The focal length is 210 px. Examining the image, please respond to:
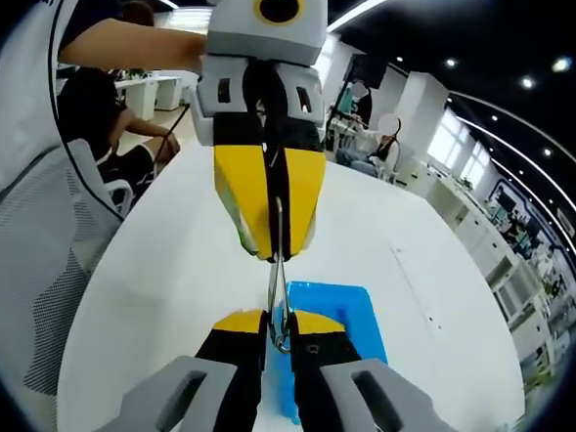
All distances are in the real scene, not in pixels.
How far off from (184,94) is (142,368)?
472.3 cm

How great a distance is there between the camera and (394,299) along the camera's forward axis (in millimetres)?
337

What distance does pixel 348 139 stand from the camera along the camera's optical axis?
2.187 meters

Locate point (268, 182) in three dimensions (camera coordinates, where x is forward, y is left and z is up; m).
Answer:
(0.083, 0.008, 0.014)

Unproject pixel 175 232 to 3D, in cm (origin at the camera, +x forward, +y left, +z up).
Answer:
(29.9, 18.1, -2.6)

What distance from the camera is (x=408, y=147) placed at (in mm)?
1993

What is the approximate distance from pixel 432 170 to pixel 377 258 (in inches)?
122.37

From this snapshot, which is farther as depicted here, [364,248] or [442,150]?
[442,150]

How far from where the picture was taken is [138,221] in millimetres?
283

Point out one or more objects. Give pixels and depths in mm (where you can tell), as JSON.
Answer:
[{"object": "mesh chair", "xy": [33, 271]}, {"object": "table", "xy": [170, 263], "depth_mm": 253}]

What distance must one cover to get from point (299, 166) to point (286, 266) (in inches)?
10.10

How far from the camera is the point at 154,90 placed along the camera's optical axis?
93.21 inches

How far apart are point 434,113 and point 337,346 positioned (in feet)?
15.650

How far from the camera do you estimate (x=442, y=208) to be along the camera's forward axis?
8.102ft

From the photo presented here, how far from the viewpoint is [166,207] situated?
33.3cm

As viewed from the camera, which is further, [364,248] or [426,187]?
[426,187]

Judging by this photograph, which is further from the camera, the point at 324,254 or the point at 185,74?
the point at 185,74

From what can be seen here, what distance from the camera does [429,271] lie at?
0.451 metres
